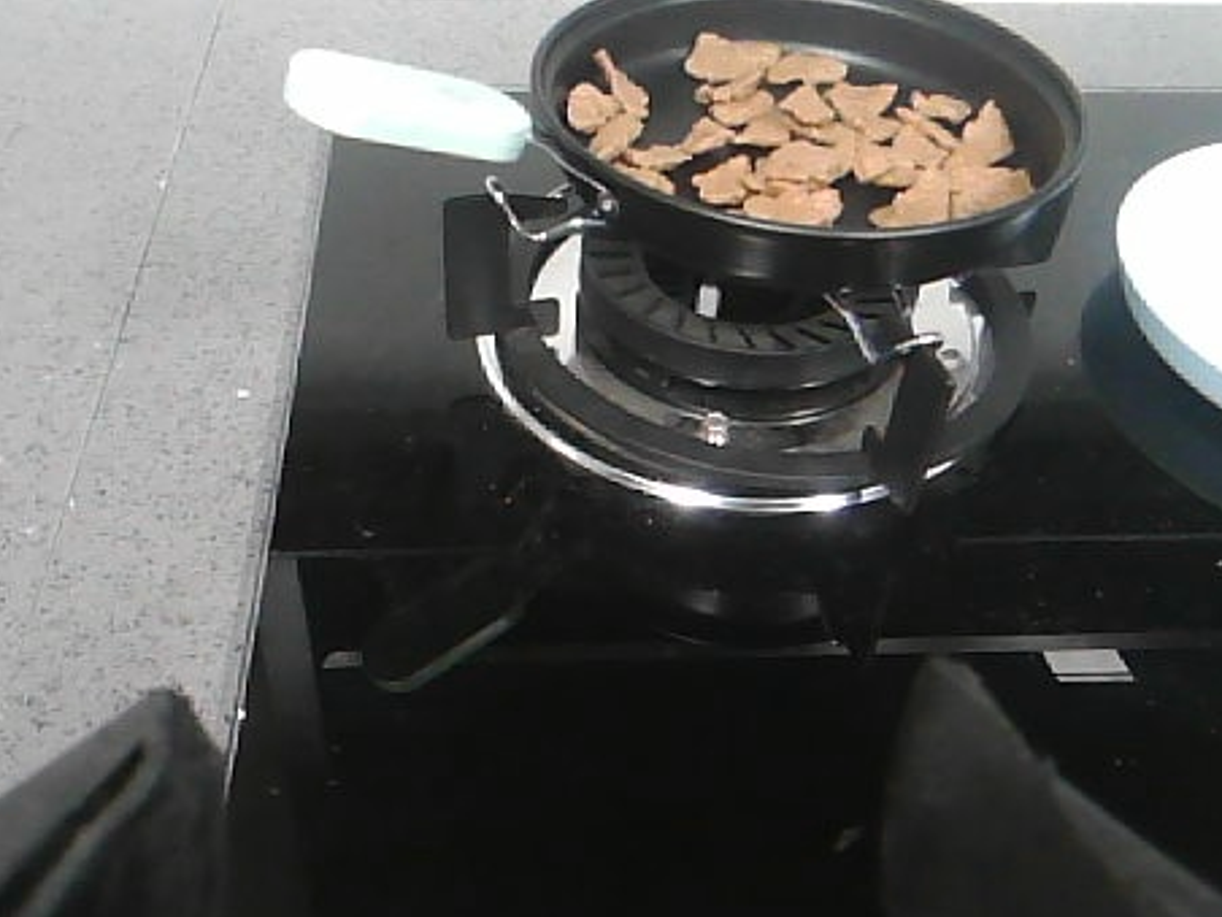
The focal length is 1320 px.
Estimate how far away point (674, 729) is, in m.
0.33
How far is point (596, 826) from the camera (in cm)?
31.4
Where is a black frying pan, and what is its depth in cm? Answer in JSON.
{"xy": [807, 117], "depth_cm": 41.0}
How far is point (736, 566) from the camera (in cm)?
37.5
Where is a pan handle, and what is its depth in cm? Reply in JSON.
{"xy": [406, 104], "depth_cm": 32.7}
